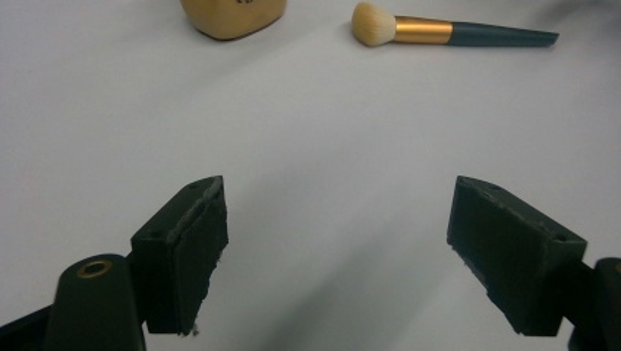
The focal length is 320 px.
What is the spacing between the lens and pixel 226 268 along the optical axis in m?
0.153

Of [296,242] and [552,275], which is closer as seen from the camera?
[552,275]

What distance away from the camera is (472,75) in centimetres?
24.1

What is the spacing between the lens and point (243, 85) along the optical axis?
0.221 meters

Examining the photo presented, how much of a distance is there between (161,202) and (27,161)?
8.5 centimetres

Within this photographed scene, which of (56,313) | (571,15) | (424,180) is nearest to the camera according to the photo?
(56,313)

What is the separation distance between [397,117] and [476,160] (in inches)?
2.22

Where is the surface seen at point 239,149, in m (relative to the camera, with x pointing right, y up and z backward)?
(-0.042, 0.015, -0.192)

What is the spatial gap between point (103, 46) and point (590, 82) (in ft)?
1.233

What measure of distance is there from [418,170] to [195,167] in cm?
13.1

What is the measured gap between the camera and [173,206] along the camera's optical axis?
0.254 feet

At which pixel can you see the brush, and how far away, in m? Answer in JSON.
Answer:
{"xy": [447, 31], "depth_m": 0.246}

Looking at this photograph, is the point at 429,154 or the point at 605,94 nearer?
the point at 429,154

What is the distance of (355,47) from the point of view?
0.251m

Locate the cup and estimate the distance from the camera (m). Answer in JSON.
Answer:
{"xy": [233, 16], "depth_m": 0.229}

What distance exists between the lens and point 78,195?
170mm

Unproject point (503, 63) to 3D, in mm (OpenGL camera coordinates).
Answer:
(155, 89, -252)

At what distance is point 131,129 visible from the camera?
0.195 metres

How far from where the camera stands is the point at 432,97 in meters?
0.226
